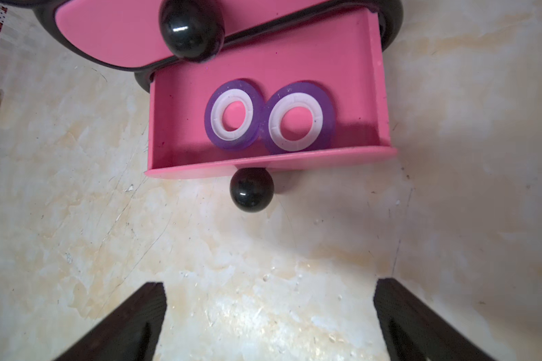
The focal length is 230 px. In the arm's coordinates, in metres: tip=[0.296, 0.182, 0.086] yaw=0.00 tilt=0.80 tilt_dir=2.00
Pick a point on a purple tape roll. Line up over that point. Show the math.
Purple tape roll: pixel (238, 91)
Spot straight below the gripper: (311, 270)
Offset right in the image ≈ -0.047 m
Offset up in the image ≈ 0.128 m
Image right, in the arm's axes = (cos(yaw), sin(yaw)) = (cos(0.00), sin(0.00)) = (1.000, 0.000)
Image up, in the arm's axes = (-sin(yaw), cos(yaw)) = (0.000, 1.000)
Move = offset right × image right + offset up × image up = -0.047 × (1.000, 0.000) + 0.128 × (0.000, 1.000) = (-0.047, 0.128) m
Goal = tip + move = (0.296, 0.182) + (-0.047, 0.128) = (0.249, 0.310) m
Distance to move = √((-0.047)² + 0.128²) = 0.136 m
Lined up before the move (within 0.02 m)? 0.136 ≥ 0.02, so no
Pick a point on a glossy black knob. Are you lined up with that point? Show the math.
Glossy black knob: pixel (191, 19)
Spot straight below the gripper: (311, 270)
Offset right in the image ≈ -0.028 m
Offset up in the image ≈ 0.116 m
Image right, in the arm's axes = (cos(yaw), sin(yaw)) = (cos(0.00), sin(0.00)) = (1.000, 0.000)
Image up, in the arm's axes = (-sin(yaw), cos(yaw)) = (0.000, 1.000)
Move = offset right × image right + offset up × image up = -0.028 × (1.000, 0.000) + 0.116 × (0.000, 1.000) = (-0.028, 0.116) m
Goal = tip + move = (0.296, 0.182) + (-0.028, 0.116) = (0.268, 0.298) m
Distance to move = √((-0.028)² + 0.116²) = 0.119 m
Lined up (within 0.02 m)? 0.119 ≥ 0.02, so no
